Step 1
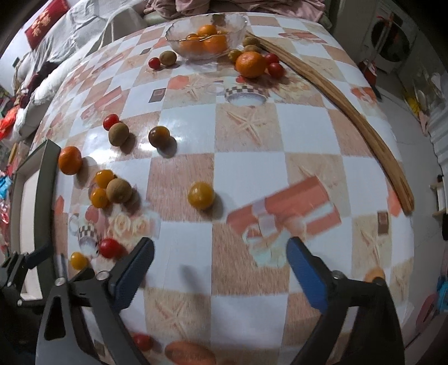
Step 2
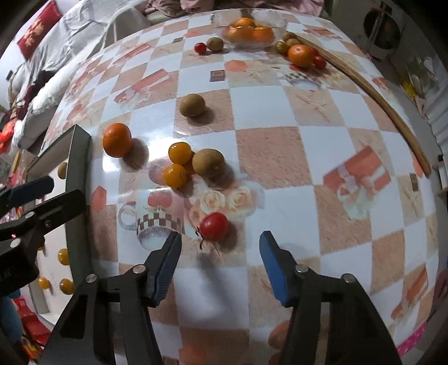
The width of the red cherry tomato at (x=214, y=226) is 2.4 cm.
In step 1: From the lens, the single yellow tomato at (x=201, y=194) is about 13.2 cm away.
